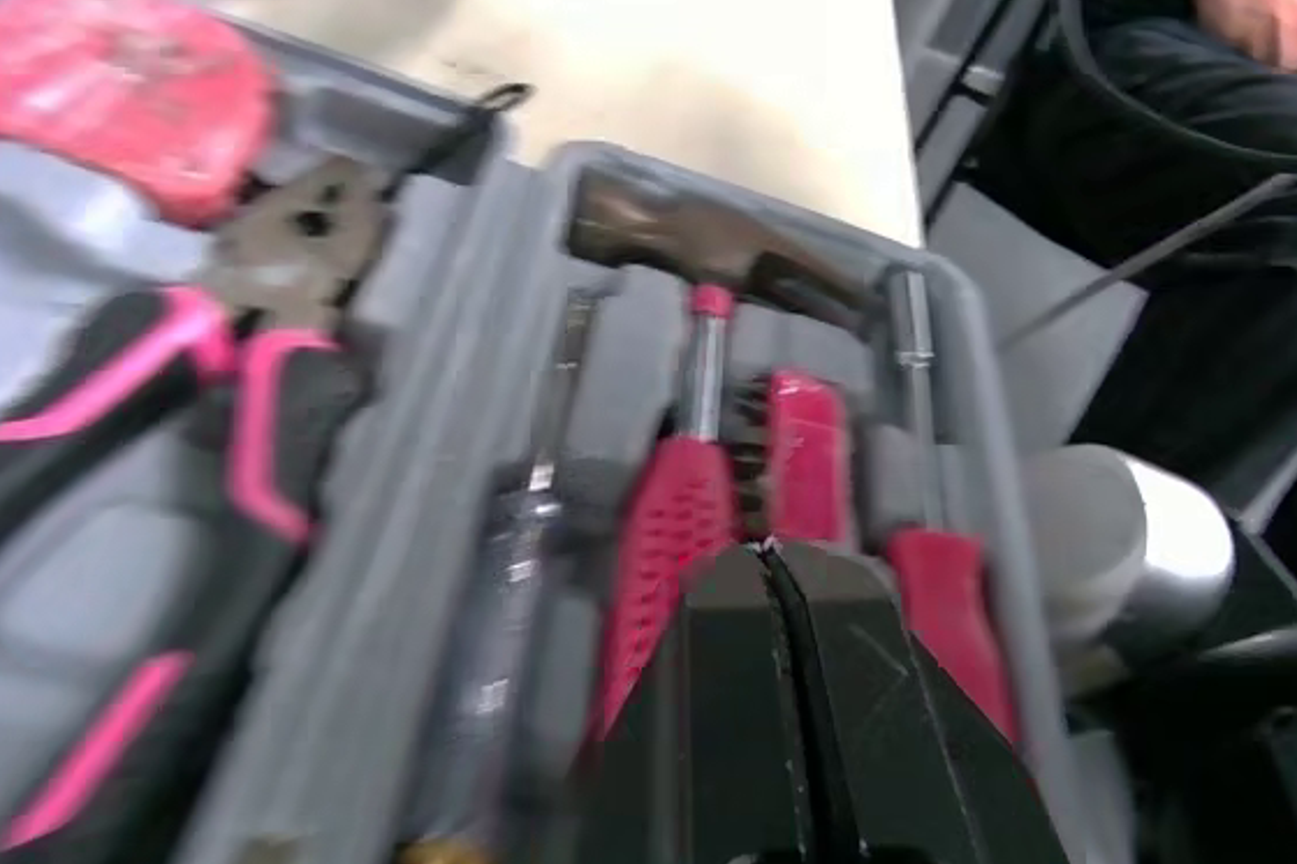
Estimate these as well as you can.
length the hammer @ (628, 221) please 0.074 m
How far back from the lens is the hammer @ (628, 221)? 0.223 m
